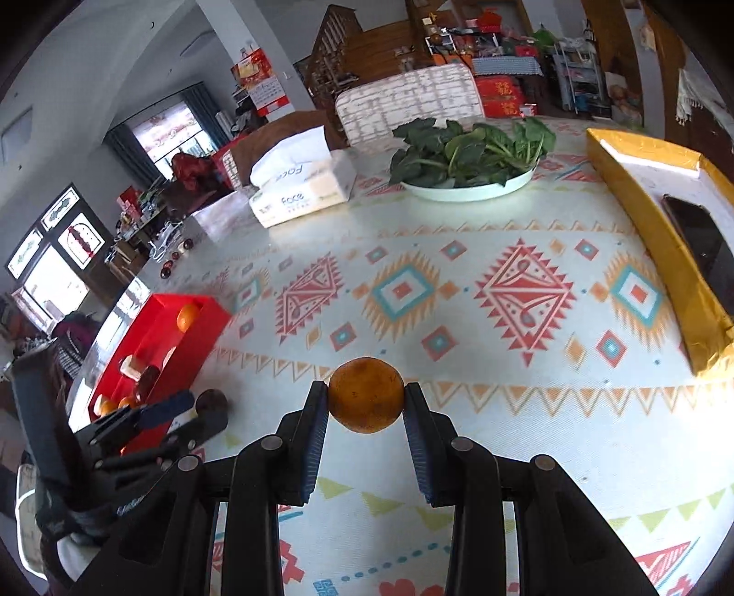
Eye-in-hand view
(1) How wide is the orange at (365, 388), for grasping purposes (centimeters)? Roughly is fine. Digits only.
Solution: 3
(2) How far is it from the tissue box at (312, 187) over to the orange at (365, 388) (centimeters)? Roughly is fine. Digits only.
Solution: 30
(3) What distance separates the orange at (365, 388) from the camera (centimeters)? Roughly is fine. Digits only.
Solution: 11
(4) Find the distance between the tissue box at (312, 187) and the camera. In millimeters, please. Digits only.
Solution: 332
